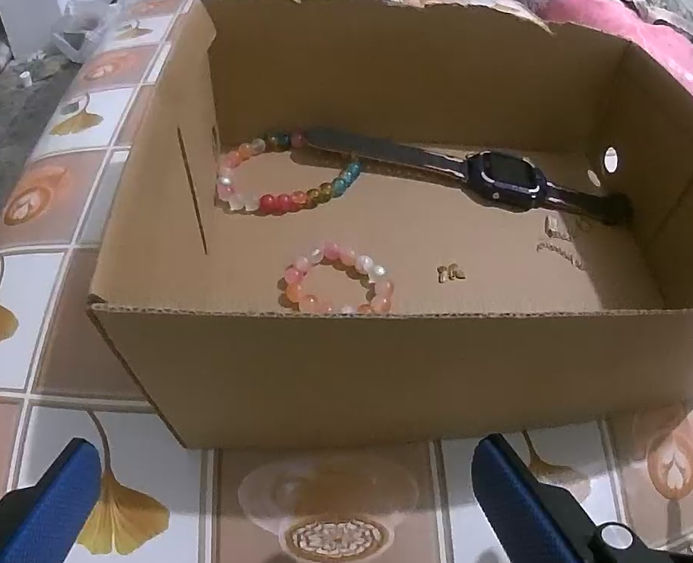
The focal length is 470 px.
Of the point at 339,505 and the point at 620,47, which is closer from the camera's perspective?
the point at 339,505

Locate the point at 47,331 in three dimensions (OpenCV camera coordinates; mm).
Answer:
(-159, 25, 212)

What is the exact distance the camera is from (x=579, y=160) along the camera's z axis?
0.341m

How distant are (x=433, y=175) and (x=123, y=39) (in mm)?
395

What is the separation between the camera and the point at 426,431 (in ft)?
0.612

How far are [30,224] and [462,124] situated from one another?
1.002 ft

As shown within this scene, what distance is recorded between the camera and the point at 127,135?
319 mm

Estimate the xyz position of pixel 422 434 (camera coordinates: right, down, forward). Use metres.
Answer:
(0.033, 0.064, 0.189)

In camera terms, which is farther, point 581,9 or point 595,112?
point 581,9

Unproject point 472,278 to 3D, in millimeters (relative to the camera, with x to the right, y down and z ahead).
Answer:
(71, -2, 256)

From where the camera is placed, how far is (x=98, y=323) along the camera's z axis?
101 mm

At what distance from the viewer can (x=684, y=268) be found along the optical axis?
0.793 feet

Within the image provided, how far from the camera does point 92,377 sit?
201 millimetres

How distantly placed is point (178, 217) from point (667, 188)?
0.295 metres

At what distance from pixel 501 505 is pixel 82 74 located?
1.639 feet

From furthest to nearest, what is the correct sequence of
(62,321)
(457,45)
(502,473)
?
1. (457,45)
2. (62,321)
3. (502,473)

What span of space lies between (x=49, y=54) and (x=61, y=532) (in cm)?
187.9

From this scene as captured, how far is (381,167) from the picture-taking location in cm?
30.5

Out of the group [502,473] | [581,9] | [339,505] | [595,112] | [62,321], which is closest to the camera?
[502,473]

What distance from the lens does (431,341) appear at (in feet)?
0.372

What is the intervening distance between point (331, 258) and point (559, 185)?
0.184 metres

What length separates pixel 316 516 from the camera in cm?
17.6

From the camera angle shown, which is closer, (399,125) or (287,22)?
(287,22)
